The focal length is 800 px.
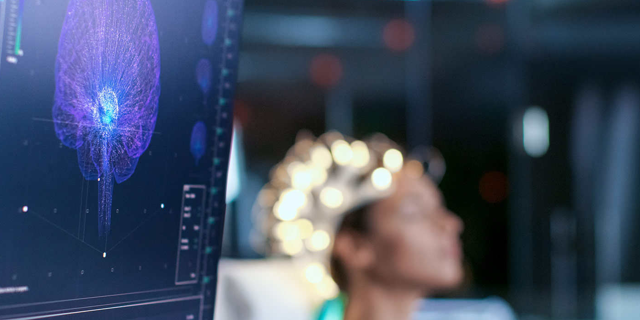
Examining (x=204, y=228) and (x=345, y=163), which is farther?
(x=345, y=163)

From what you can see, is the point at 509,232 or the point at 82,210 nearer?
the point at 82,210

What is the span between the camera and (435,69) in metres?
6.52

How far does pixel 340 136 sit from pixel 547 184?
468 centimetres

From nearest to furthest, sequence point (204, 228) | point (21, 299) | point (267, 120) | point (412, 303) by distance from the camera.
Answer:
point (21, 299), point (204, 228), point (412, 303), point (267, 120)

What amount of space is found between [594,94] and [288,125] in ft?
8.01

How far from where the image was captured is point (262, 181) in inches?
247

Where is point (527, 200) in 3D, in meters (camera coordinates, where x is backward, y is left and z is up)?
(-6.37, -1.65, -0.32)

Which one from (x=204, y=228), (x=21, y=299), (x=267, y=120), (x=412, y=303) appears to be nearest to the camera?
(x=21, y=299)

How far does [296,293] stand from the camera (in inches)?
71.9

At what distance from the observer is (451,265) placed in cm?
180

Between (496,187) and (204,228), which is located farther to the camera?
(496,187)

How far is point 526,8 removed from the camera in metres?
6.45

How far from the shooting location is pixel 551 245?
6.31 meters

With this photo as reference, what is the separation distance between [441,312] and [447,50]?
3.28m

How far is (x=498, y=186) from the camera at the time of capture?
6521mm

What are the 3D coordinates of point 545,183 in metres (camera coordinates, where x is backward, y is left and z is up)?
(-6.36, -1.79, -0.18)

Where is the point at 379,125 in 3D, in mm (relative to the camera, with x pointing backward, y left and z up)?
(-6514, -485, 283)

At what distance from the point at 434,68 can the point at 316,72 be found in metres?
0.96

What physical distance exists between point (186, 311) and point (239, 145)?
2055 mm

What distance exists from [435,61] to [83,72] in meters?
5.93

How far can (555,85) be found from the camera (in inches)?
253

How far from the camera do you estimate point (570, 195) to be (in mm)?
6345
